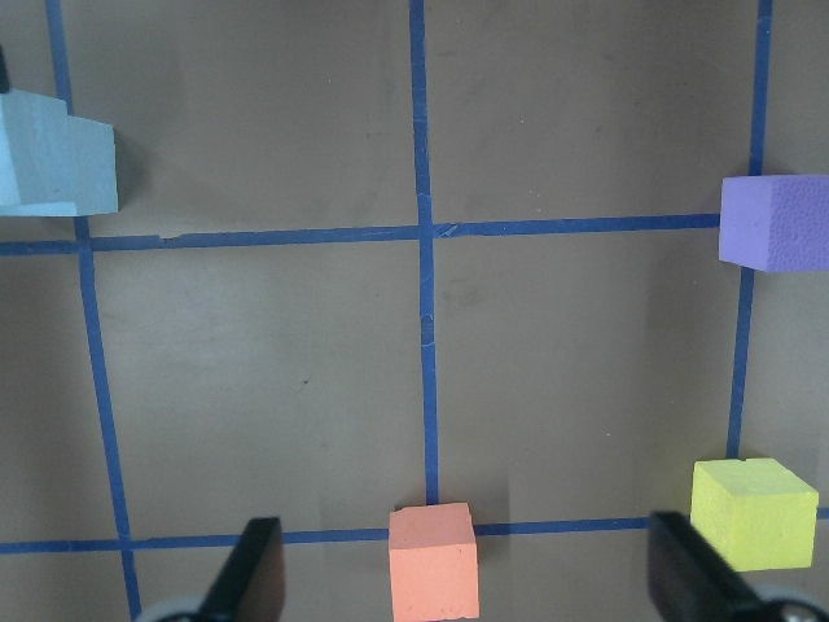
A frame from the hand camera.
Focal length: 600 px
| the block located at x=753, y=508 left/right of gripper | Right |
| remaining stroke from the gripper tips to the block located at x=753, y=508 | 9.6in |
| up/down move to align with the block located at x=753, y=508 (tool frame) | Down: 4.0in |
